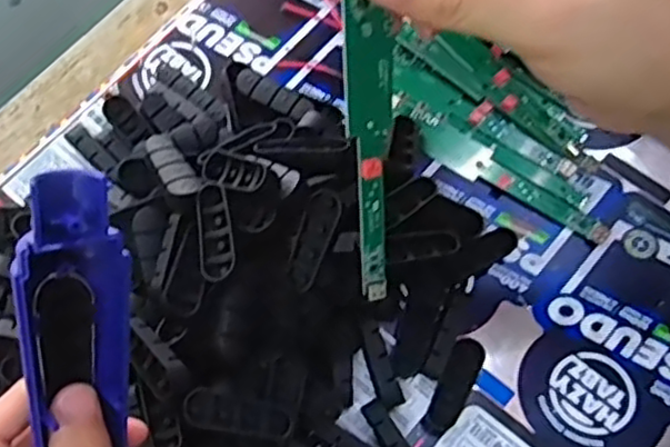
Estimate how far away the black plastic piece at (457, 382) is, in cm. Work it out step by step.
Edge pixels: (474, 340), (434, 434)
True size ≈ 5.1 cm
Size in pixels = √((474 - 434)² + (434 - 340)²) = 102 px
Focal length ≈ 710 px
Distance from the camera = focal length · true size / size in pixels = 710 · 5.1 / 102 = 35.5 cm
